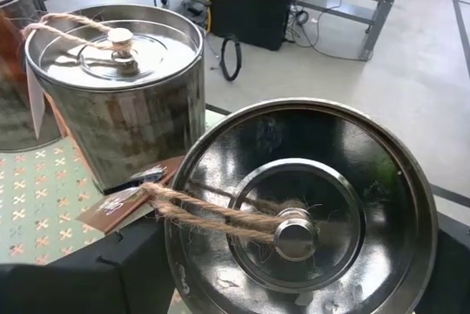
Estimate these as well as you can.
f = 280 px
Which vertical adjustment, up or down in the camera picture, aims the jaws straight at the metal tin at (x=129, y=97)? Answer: up
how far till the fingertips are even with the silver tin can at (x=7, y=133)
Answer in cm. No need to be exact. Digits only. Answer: 7
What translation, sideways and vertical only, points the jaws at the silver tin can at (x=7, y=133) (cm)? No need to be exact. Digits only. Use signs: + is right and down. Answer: [-17, -1]
